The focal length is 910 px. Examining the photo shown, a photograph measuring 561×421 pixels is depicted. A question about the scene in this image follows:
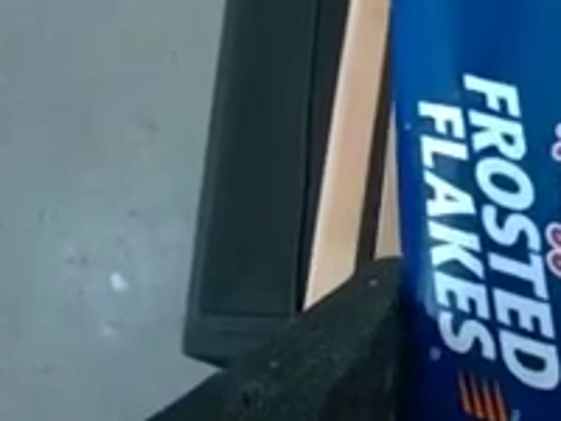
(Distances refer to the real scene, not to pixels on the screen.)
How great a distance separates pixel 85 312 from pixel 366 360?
131.0cm

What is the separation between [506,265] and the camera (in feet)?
0.29

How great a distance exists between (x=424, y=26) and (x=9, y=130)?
4.642 ft

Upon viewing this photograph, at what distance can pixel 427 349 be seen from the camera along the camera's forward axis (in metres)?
0.09

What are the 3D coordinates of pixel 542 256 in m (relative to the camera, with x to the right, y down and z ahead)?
(0.026, 0.005, 0.087)

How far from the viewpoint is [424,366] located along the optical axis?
8.9 cm

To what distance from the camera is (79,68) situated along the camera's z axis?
142.3 cm

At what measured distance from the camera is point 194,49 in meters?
1.37

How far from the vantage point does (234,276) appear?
0.70 meters

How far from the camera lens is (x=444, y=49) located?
0.09 metres

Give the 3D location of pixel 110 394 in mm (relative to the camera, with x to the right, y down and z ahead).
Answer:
(-217, 245, 1330)

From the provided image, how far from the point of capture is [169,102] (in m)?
1.36

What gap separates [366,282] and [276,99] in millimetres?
615

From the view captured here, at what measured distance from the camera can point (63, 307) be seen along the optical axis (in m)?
1.37

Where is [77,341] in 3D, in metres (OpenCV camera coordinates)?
(-0.267, 0.176, 1.357)
